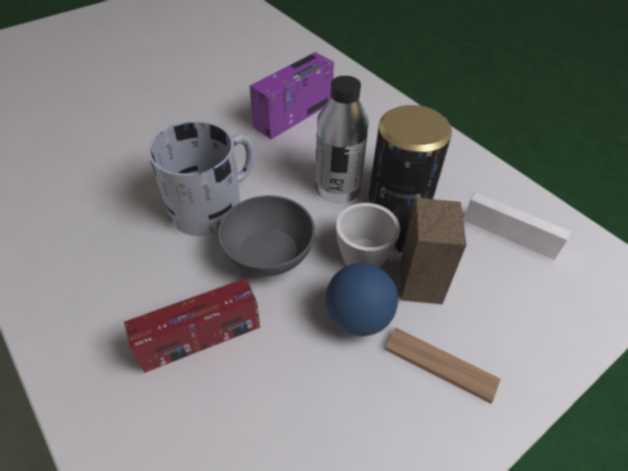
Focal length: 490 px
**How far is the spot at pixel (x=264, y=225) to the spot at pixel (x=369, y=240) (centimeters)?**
11.5 cm

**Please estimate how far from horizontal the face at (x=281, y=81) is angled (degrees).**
0°

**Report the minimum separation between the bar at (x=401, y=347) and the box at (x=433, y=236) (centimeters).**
3.5 cm

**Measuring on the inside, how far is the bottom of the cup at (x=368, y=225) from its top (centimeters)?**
4.4 cm

